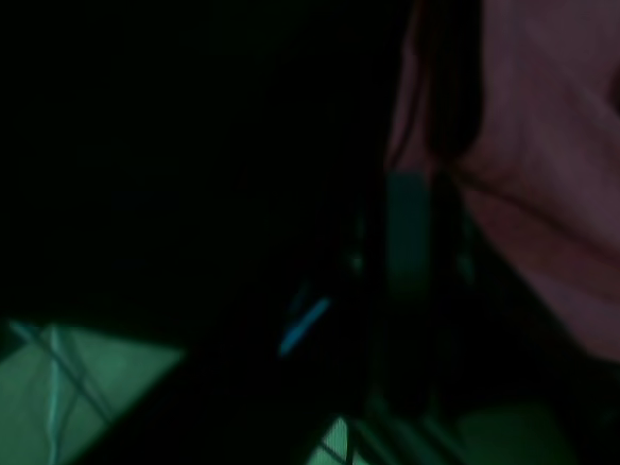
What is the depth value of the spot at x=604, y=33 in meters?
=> 0.186
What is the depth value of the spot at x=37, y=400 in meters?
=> 0.883
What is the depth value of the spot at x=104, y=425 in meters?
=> 0.917
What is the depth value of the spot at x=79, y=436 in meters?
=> 0.909
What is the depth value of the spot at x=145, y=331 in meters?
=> 0.171
